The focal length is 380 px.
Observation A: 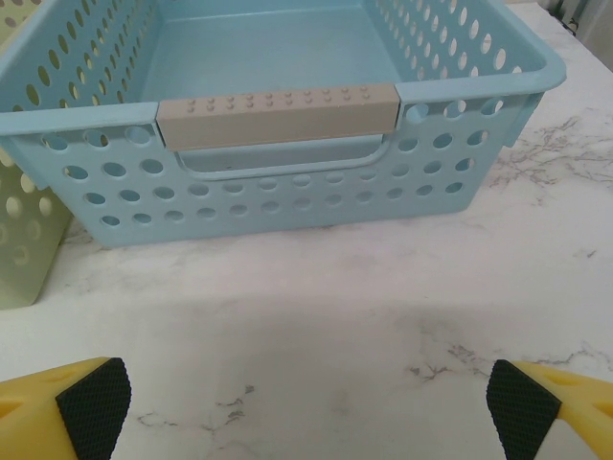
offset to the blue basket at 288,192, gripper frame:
9 mm to the left, 17 mm up, 87 mm forward
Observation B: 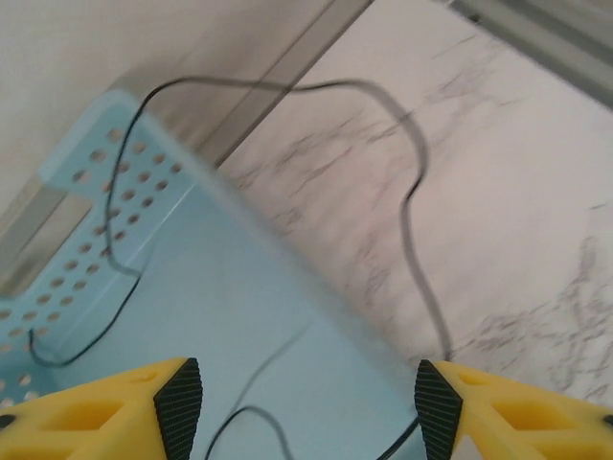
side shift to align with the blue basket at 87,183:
121 mm to the left
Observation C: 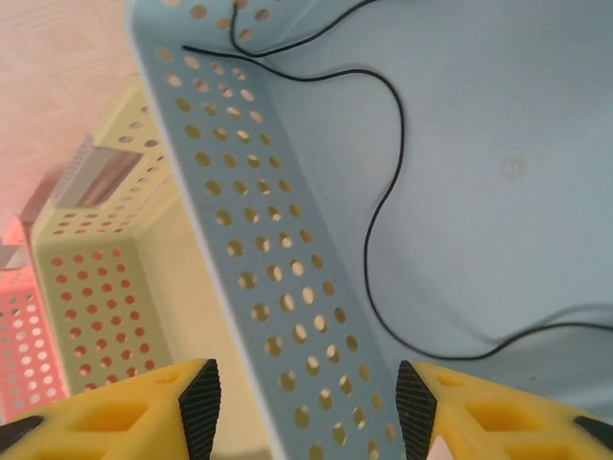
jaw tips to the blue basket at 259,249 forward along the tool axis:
85 mm
